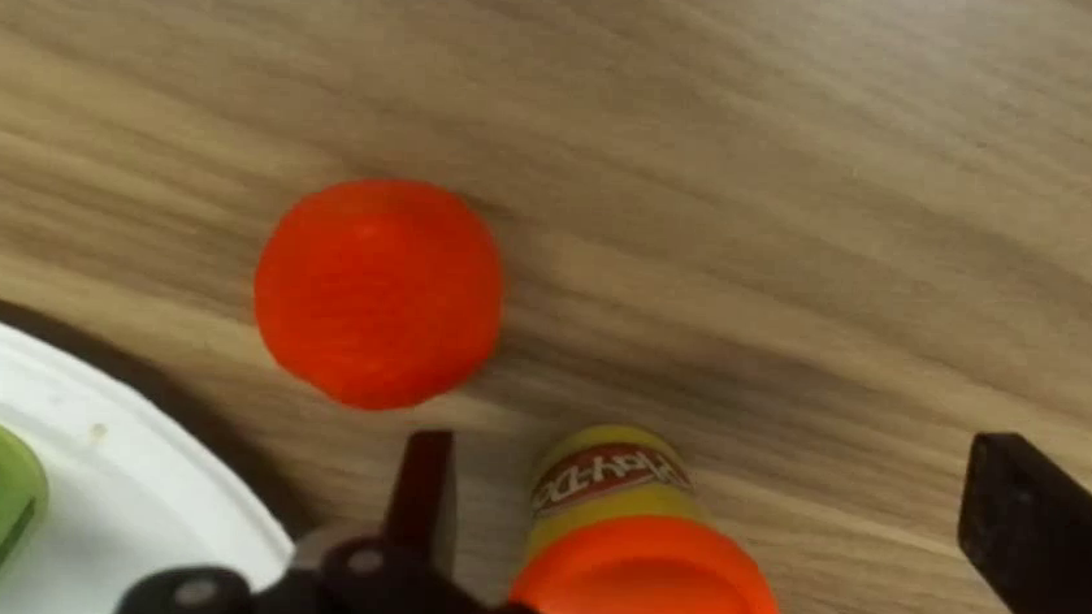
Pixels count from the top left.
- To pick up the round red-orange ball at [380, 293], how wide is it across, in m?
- 0.044 m
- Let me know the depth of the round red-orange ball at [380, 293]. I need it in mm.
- 156 mm
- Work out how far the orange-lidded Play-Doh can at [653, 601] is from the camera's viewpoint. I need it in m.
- 0.166 m
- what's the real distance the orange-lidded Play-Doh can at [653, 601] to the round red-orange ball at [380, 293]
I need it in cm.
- 7.1 cm
